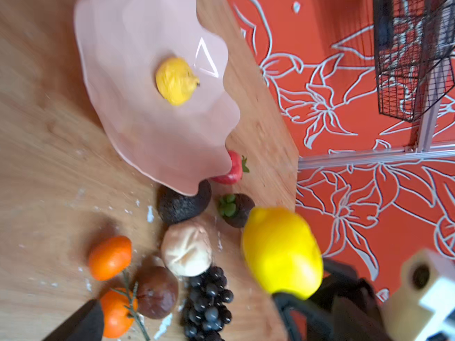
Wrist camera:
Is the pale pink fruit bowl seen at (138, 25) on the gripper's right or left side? Left.
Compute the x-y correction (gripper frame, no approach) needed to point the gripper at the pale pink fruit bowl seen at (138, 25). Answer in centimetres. Left 9.1 centimetres, up 11.5 centimetres.
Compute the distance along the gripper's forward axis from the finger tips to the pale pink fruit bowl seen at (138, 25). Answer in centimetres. About 26.4 centimetres.
